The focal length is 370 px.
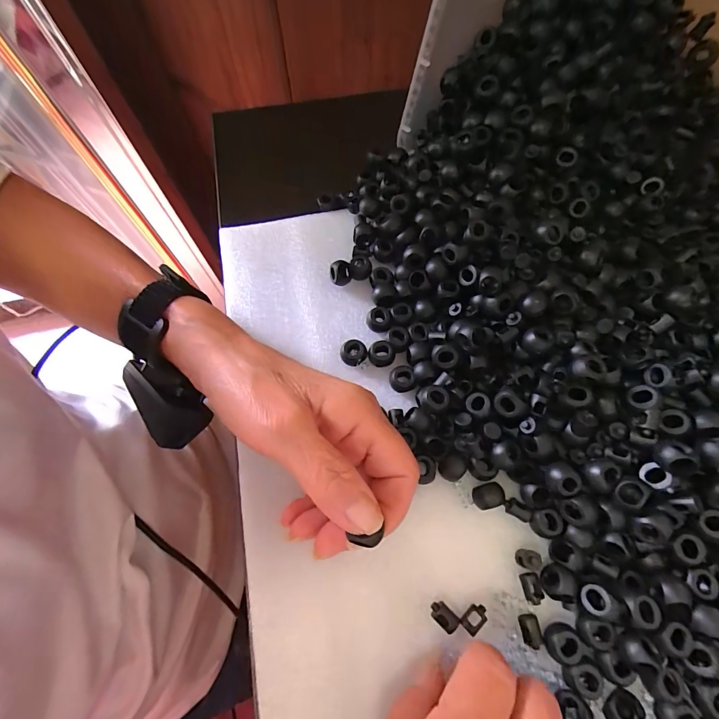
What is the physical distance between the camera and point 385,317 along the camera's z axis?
9.97 inches

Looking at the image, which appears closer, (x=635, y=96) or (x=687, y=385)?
(x=687, y=385)

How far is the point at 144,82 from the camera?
55.9cm

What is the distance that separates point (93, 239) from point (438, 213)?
0.228 metres

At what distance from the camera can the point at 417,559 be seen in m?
0.210

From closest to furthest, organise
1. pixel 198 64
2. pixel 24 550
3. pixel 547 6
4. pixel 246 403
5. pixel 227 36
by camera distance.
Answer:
pixel 246 403 < pixel 24 550 < pixel 547 6 < pixel 227 36 < pixel 198 64

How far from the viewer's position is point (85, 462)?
0.261 m

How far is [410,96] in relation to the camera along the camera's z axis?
27.0 centimetres

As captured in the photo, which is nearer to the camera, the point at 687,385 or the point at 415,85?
the point at 687,385

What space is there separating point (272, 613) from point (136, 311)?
18.3 cm

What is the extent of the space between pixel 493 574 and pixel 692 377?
6.09 inches

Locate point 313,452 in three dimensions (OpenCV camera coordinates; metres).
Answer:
(-0.020, 0.039, 0.155)

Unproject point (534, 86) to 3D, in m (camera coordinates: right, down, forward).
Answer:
(0.117, -0.183, 0.248)

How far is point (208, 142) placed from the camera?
2.051 ft

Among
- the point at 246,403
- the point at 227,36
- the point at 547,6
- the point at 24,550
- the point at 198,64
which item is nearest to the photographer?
the point at 246,403

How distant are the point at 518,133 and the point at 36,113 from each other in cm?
55.8

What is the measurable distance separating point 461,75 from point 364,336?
7.89 inches

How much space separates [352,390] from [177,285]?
12.0 centimetres

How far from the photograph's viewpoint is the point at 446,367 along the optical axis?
0.743ft

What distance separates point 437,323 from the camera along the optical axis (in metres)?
0.253

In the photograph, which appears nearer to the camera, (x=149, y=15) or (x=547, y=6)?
(x=547, y=6)

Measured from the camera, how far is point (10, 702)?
176 mm

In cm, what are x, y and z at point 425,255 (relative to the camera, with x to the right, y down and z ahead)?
(4.5, -7.1, 25.3)
